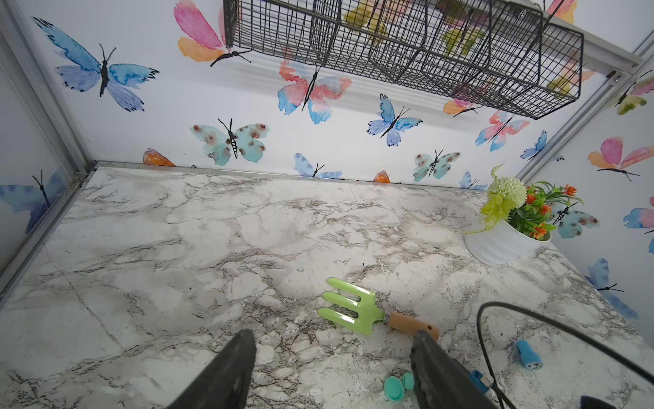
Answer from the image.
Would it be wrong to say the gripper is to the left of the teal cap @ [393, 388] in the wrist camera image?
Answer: no
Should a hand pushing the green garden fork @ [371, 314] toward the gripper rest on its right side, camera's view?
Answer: yes
